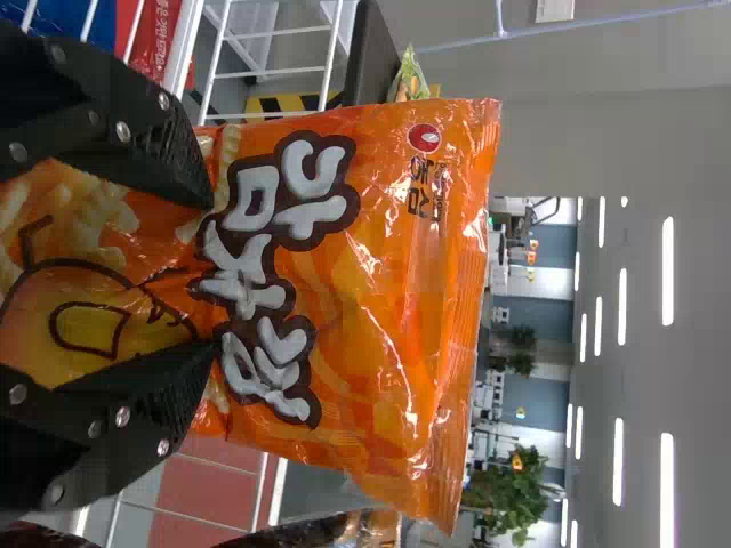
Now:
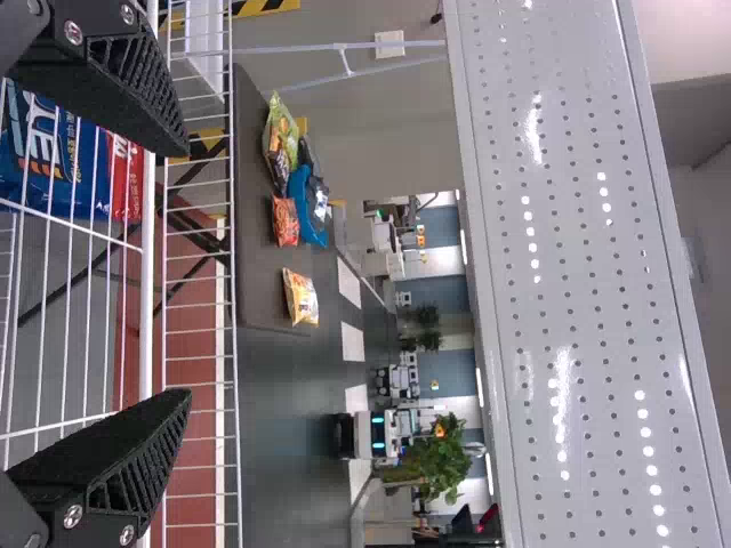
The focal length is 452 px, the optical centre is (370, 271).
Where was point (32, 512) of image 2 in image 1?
on the gripper
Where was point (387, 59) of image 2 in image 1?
[551, 23]
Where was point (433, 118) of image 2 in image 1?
[598, 97]
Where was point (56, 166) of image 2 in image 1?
out of view
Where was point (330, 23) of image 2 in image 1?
out of view
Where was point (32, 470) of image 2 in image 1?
on the gripper
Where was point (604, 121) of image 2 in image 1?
out of view
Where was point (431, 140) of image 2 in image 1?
[587, 128]
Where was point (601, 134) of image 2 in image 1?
out of view
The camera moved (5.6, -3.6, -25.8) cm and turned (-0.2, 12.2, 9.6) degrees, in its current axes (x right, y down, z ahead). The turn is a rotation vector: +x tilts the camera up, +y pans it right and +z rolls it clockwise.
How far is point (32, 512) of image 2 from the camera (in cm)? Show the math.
Same point in image 1: it moves with the camera, so can't triangulate
Depth by eye ≈ 9.0 cm
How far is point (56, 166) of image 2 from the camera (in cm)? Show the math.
Same point in image 1: out of view, so can't triangulate
Depth by eye ≈ 43.5 cm
